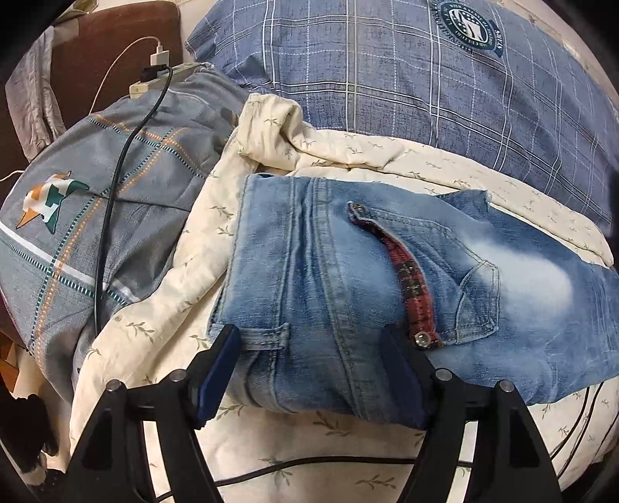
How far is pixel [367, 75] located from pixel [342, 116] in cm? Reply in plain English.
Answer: I'd say 9 cm.
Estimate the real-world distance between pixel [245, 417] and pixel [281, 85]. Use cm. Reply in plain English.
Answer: 46 cm
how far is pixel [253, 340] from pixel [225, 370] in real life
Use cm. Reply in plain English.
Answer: Approximately 3 cm.
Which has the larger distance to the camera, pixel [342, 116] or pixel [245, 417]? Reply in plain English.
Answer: The farther one is pixel [342, 116].
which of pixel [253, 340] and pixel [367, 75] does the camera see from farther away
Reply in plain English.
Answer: Pixel [367, 75], it's more distant.
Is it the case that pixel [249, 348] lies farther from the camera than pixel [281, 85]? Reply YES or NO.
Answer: NO
